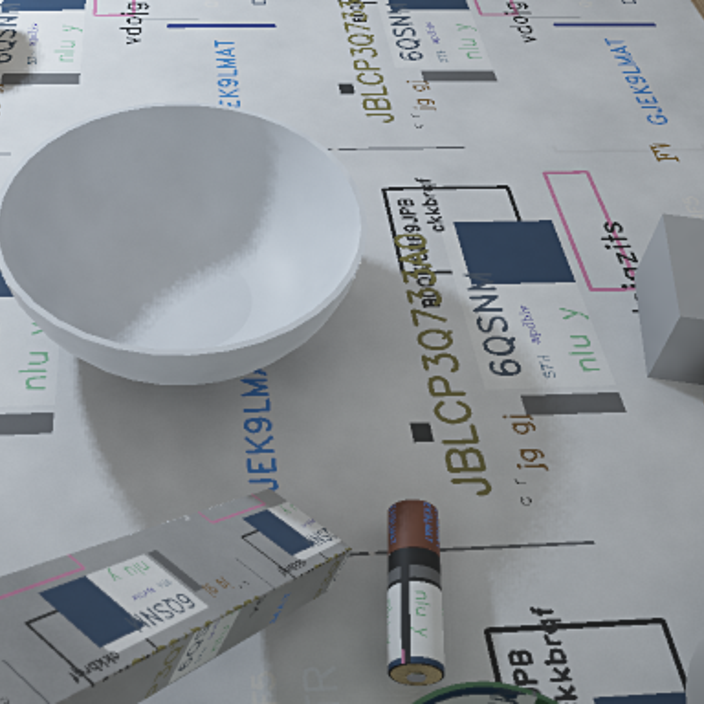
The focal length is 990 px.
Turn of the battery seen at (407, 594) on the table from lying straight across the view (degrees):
89°
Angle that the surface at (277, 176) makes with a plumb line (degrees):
27°
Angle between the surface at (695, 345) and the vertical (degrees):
0°
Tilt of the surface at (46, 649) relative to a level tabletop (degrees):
39°
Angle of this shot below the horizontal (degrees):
49°
